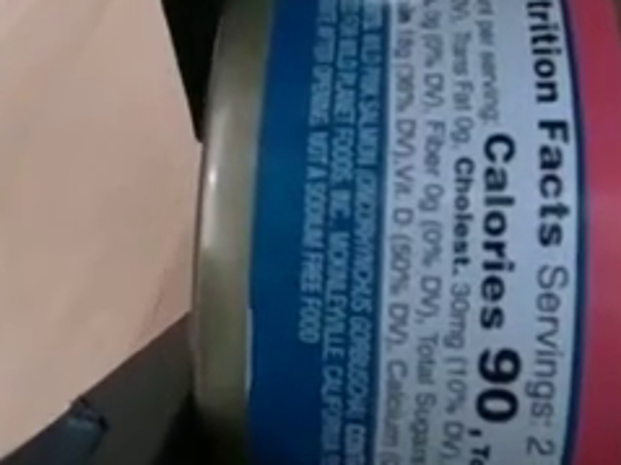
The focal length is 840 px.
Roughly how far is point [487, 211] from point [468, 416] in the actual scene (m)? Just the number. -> 0.018
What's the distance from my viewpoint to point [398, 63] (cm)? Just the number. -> 8.0
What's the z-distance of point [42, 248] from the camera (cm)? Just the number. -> 20.1
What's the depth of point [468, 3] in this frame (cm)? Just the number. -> 8.3
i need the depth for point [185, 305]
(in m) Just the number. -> 0.200
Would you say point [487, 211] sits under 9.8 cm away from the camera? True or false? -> True
